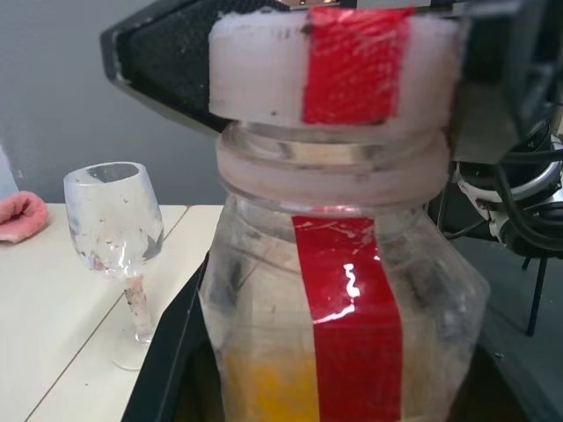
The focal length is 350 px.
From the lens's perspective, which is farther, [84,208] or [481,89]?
[84,208]

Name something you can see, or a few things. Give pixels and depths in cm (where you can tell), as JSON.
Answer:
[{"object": "glass", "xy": [118, 243]}, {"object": "cloth", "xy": [19, 214], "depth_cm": 53.5}]

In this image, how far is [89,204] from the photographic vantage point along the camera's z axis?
23.7 cm

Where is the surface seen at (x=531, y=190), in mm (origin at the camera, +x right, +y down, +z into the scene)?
(189, -17, 257)

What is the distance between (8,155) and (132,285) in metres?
0.579

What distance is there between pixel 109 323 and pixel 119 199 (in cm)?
17.2

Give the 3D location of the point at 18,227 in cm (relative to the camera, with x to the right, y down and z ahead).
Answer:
(-39.2, 2.1, 50.8)

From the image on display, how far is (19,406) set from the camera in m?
0.268

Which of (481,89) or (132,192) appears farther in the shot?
(132,192)

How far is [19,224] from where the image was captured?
1.682 ft

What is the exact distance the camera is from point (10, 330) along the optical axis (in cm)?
34.0

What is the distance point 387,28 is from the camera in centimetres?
5.3

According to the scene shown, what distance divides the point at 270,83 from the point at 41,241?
1.890 feet

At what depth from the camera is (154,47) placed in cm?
7.1

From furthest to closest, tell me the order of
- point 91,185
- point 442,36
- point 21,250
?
point 21,250 → point 91,185 → point 442,36

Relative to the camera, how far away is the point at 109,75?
73 millimetres

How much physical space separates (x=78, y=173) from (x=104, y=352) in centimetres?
16.8

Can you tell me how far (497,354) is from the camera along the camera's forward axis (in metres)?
0.062
